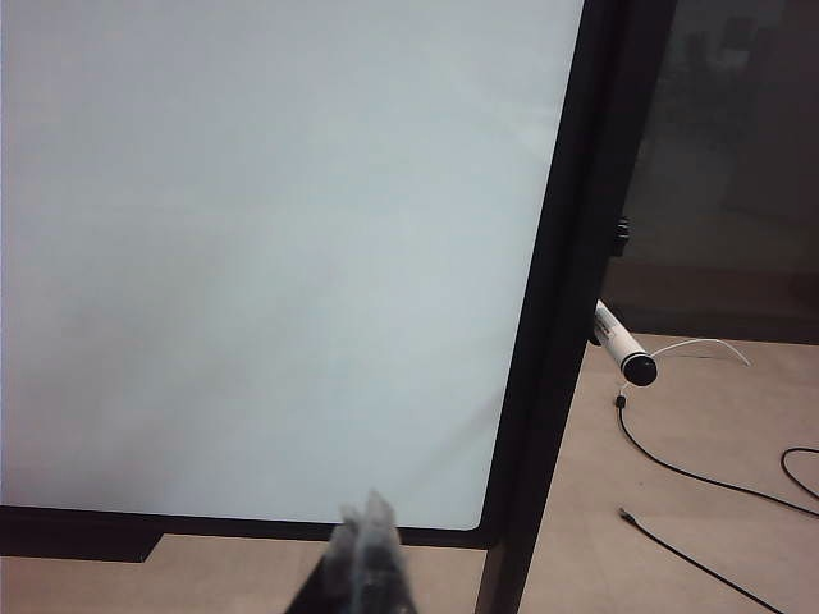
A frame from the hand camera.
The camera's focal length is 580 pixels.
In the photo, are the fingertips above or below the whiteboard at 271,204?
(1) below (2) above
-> (1)
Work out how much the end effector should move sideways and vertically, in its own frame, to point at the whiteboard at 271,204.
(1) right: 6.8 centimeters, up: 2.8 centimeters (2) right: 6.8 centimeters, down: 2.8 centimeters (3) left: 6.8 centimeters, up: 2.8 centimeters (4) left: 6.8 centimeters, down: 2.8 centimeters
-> (4)
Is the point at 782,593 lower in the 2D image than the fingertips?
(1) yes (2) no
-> (1)
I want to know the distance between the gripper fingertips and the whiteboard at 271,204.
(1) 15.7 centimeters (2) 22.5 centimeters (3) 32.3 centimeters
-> (2)
